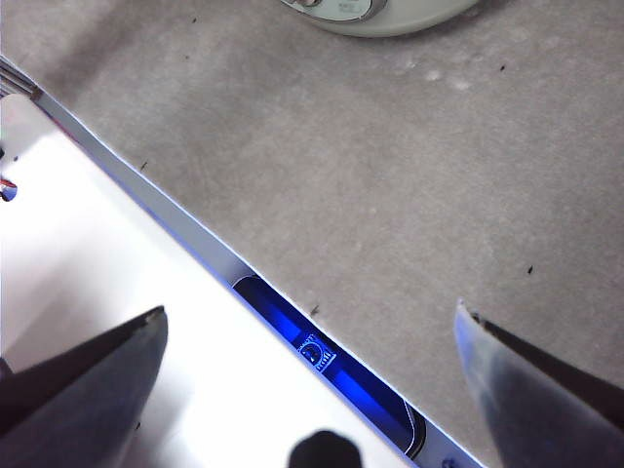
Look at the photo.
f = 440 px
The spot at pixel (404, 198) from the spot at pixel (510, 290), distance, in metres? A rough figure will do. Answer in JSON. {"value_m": 0.10}
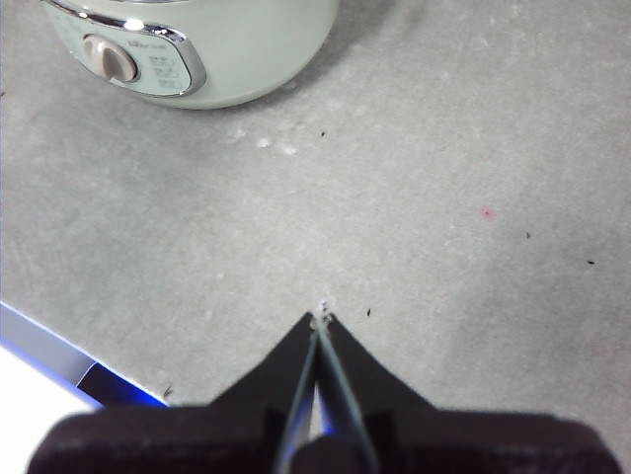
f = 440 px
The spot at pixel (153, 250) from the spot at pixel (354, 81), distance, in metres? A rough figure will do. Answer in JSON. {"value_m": 0.24}
